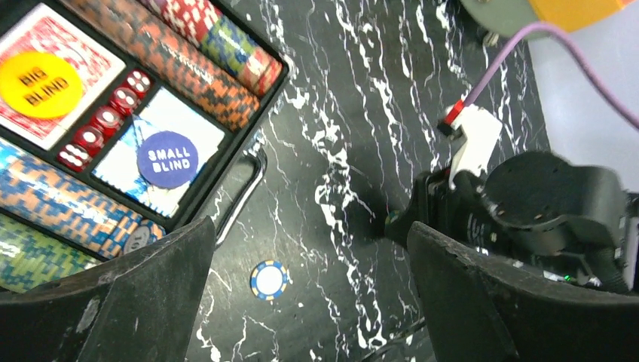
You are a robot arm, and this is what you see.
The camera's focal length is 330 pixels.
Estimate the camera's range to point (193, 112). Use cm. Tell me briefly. Point (193, 112) lies at roughly 28.7 centimeters from the camera.
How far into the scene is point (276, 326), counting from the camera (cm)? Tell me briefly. Point (276, 326) sits 34.1 centimeters from the camera.
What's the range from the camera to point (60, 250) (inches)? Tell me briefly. From the lens, point (60, 250) is about 8.9 inches away.
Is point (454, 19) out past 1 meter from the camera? No
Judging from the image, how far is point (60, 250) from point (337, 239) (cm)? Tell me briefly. Taking depth into account, point (60, 250) and point (337, 239) are 26.0 centimeters apart.
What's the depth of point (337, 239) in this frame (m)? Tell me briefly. The camera is separated from point (337, 239) by 0.384 meters.
